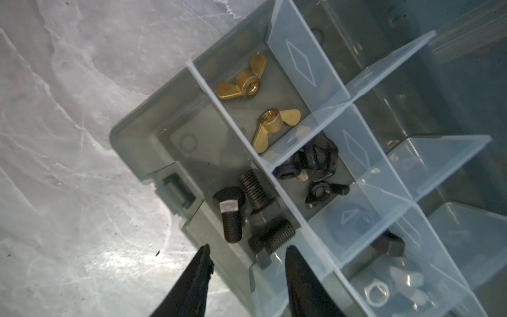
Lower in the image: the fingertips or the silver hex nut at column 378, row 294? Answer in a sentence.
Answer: The silver hex nut at column 378, row 294 is lower in the image.
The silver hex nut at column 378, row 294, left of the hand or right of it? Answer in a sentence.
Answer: Compared with the jaws, the silver hex nut at column 378, row 294 is off to the right.
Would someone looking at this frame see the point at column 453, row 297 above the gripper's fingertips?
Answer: No.
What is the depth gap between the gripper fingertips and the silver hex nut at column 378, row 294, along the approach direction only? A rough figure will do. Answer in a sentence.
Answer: Along the gripper's pointing direction, the silver hex nut at column 378, row 294 lies ahead of the fingertips by 0.03 meters.
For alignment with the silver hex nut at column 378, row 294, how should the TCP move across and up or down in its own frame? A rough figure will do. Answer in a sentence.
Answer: To center the silver hex nut at column 378, row 294 on the tool axis, the gripper moves 0.12 meters right and 0.09 meters down.
